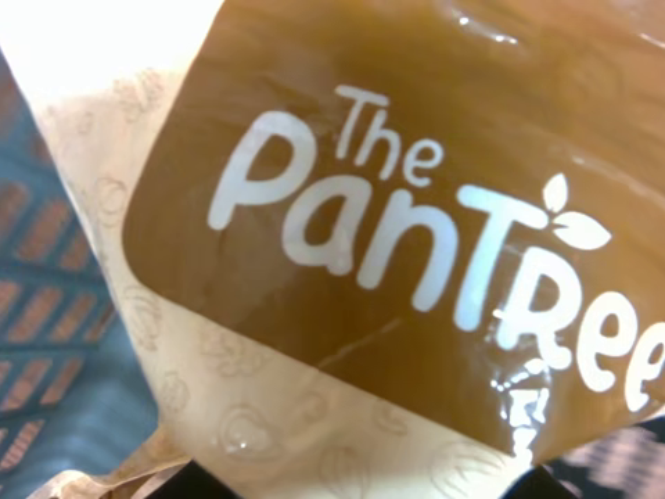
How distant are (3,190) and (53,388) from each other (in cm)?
12.3

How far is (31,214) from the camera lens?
17.2 centimetres

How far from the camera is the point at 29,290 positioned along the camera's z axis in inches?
7.51

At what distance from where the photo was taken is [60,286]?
205 mm

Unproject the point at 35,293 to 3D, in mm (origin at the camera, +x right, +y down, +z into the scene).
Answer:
(-122, 18, 194)

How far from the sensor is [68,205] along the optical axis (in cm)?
18.5

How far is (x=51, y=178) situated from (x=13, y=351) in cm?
8.2

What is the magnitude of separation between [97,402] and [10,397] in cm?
5.0

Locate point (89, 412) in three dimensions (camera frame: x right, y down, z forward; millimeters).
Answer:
(-133, 90, 255)

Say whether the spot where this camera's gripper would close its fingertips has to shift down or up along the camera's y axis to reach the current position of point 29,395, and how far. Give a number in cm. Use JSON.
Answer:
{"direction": "down", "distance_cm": 3.6}

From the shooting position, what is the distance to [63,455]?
250 millimetres

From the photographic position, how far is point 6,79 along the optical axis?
140 mm

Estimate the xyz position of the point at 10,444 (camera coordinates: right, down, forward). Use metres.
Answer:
(-0.156, 0.094, 0.228)

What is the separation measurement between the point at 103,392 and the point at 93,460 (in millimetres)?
36

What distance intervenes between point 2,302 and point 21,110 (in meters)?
0.078

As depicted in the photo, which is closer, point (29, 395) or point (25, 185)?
point (25, 185)

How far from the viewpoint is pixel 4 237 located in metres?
0.168

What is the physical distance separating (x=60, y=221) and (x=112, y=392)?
118 mm

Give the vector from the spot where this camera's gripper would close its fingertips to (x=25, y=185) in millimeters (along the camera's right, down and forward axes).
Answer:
(-113, -57, 69)

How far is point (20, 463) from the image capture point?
24.1 cm

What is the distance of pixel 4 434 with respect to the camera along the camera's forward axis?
0.728ft
